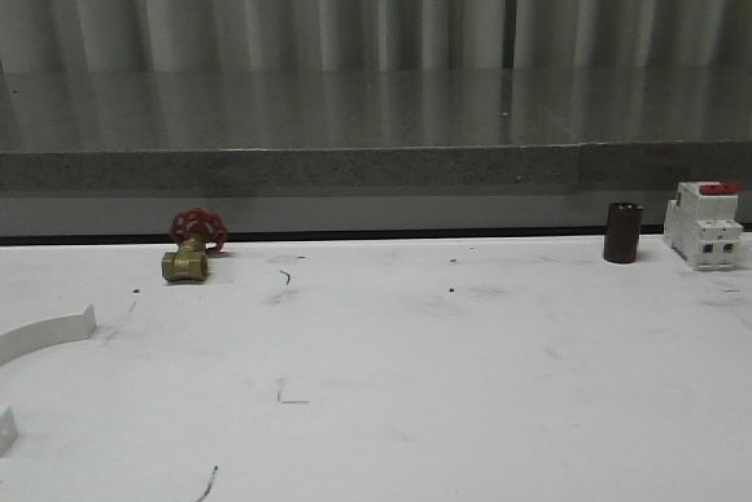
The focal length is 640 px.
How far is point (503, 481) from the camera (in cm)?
33.7
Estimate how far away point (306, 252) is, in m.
0.633
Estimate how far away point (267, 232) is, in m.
0.665
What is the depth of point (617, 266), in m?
0.583
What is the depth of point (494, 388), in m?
0.415
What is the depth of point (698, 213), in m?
0.569
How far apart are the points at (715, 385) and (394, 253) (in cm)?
32.0
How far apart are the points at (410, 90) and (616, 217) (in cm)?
81.9
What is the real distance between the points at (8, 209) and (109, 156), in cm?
13.1
